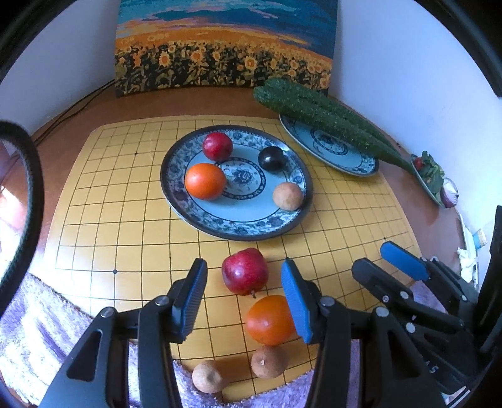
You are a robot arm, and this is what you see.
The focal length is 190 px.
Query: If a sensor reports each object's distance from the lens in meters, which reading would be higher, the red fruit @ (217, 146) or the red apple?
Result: the red fruit
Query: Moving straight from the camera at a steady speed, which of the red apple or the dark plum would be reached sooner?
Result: the red apple
